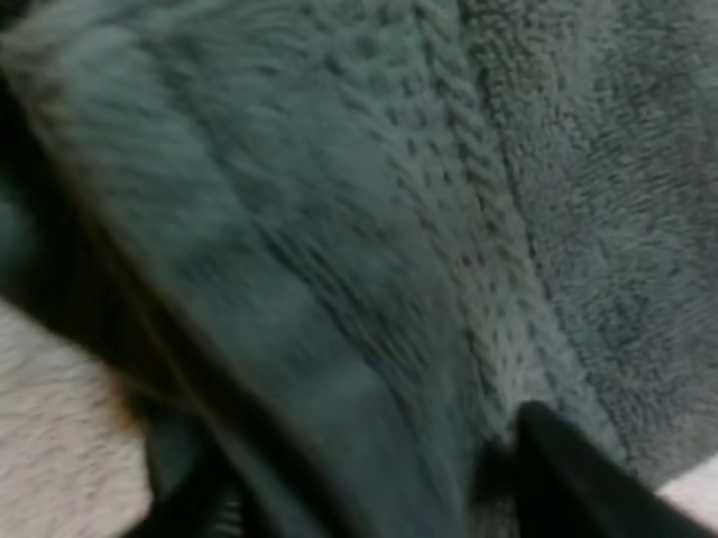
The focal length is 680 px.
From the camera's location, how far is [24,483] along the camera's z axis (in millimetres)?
198

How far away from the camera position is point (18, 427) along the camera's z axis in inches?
7.58

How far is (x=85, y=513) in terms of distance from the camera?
8.13 inches

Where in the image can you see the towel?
(338, 224)
